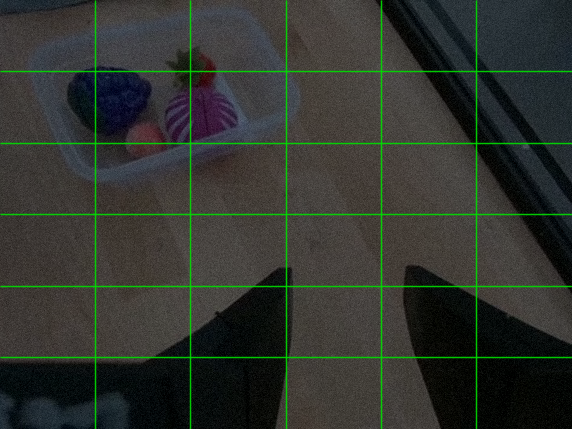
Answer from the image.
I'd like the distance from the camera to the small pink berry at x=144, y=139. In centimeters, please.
29.5
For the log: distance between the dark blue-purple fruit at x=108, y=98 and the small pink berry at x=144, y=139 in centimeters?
3.7
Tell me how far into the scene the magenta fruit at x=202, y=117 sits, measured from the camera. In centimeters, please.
29.5
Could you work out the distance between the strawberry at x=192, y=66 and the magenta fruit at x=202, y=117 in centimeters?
6.0
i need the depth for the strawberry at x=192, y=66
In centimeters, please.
32.6
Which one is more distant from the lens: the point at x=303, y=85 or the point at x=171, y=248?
point at x=303, y=85
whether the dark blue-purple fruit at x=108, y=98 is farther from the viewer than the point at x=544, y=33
no
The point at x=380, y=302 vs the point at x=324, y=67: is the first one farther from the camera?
no
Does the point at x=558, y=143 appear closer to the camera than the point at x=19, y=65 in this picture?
no
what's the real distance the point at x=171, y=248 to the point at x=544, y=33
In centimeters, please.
225.5
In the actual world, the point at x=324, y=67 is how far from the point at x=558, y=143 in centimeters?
161.9
